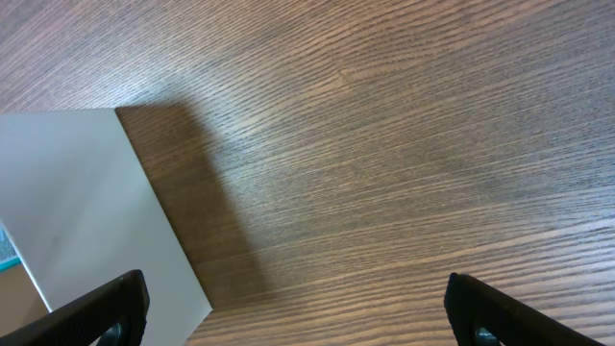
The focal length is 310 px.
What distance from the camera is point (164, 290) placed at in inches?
8.88

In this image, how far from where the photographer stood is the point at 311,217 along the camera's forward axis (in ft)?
0.723

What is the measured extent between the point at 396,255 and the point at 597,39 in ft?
0.522

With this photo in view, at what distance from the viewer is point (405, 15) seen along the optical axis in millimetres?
177

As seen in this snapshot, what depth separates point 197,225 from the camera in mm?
249

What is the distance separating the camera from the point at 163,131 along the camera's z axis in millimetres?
237

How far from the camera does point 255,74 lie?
208 millimetres

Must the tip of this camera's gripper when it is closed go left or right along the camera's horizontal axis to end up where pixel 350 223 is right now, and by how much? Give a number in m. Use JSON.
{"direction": "right", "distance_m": 0.031}

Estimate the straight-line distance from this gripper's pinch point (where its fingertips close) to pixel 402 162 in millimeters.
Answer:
125

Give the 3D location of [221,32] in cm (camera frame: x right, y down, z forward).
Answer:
(-5.6, -9.4, 20.8)

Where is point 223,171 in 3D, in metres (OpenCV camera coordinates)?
(-0.060, 0.000, 0.231)

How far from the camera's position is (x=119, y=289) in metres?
0.079

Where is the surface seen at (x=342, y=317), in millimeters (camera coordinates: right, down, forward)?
(28, 109, 233)

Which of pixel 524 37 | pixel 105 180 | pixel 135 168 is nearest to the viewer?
pixel 524 37

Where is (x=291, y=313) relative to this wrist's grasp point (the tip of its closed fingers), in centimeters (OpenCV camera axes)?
(-1.0, 7.7, 14.9)

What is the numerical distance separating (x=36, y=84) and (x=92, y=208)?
0.147 meters

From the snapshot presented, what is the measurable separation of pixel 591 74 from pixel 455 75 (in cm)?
6.5

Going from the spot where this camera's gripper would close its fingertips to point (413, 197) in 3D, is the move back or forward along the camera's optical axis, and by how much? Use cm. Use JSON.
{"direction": "forward", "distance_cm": 10.4}

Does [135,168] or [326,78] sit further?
[135,168]

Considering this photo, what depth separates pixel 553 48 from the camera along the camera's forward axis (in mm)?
162

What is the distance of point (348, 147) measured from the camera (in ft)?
0.664

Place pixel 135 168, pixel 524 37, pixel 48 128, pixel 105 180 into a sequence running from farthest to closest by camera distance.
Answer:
pixel 135 168 > pixel 105 180 > pixel 48 128 > pixel 524 37

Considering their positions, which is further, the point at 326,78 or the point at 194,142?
the point at 194,142

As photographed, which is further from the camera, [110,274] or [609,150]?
[110,274]

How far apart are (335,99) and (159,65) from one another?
0.132 m

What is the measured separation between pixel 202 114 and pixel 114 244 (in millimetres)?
105

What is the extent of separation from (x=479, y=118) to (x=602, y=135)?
6.1cm
